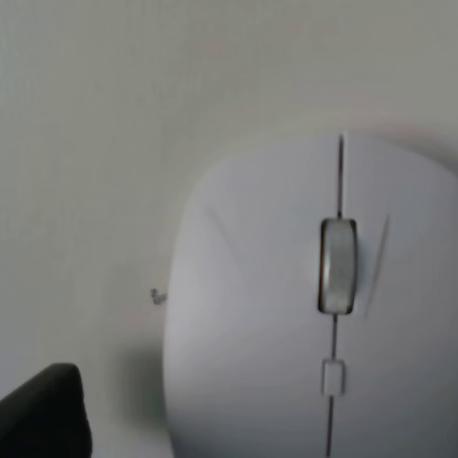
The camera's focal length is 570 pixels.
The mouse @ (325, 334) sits 1.5 centimetres from the gripper's fingertips.
